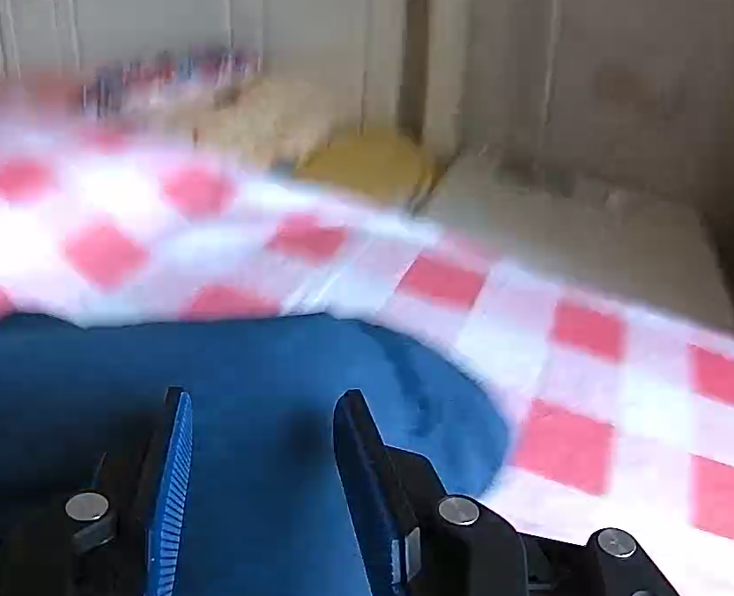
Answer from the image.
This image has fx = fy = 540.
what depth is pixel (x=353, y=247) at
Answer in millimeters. Looks like 439 millimeters.
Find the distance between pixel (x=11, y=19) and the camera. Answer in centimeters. That's 132.6 centimeters.
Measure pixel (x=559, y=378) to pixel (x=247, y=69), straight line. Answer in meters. I get 0.881 meters.
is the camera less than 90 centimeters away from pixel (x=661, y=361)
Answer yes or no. yes
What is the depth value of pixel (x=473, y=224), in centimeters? The camera is 82.8 centimeters from pixel (x=473, y=224).
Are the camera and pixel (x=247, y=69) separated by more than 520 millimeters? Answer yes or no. yes
